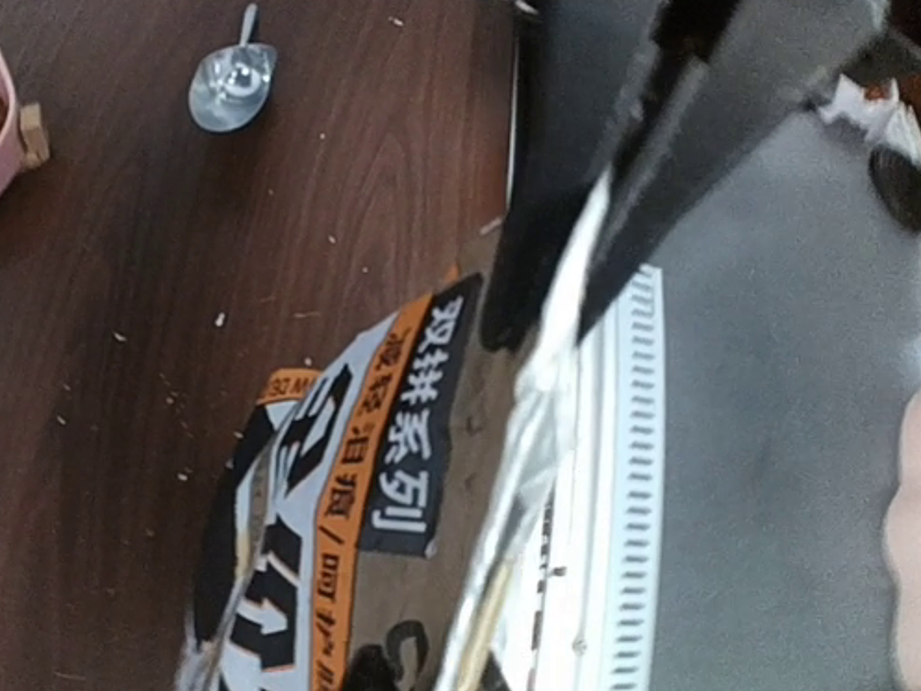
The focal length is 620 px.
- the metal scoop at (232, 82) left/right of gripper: Left
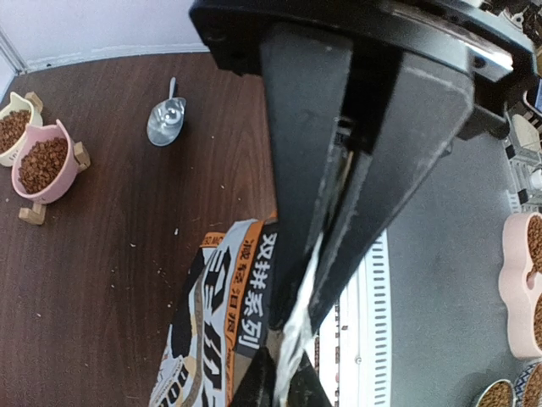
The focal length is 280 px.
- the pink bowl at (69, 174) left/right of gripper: Left
